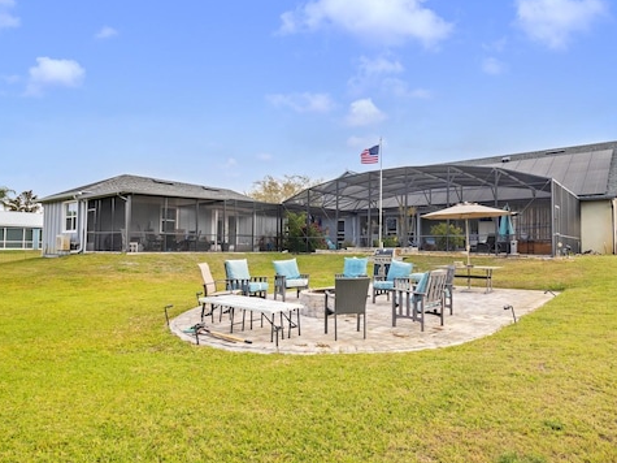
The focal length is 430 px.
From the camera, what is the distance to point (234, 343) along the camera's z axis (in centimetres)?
566

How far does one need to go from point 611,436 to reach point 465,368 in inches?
61.4

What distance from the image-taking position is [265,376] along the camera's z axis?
4.25 meters

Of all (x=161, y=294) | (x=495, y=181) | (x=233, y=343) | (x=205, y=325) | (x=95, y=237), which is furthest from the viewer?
(x=95, y=237)

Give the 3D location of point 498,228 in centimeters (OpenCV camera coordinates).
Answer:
(854, -15, 1883)

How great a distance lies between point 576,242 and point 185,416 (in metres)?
21.6

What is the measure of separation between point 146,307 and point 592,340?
762cm

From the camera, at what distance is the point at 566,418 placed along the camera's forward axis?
3.04 meters

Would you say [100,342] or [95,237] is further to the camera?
[95,237]

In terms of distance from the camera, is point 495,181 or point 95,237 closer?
point 495,181

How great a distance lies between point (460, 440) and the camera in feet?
9.27

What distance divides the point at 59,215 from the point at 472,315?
23.1m

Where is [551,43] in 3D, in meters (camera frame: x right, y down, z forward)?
(7.84, -6.07, 13.18)

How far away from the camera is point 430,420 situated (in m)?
3.12

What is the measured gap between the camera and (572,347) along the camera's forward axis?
4870 mm

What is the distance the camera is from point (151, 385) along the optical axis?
4087 millimetres

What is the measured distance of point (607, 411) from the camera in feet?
10.2

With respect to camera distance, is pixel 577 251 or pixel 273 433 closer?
pixel 273 433

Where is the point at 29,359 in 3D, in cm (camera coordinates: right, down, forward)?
(-305, 140, 511)

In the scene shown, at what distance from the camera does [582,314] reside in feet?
22.9

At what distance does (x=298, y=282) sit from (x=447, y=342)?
14.4ft

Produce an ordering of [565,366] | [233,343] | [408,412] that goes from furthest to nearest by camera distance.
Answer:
[233,343] > [565,366] > [408,412]

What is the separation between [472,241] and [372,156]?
7166mm
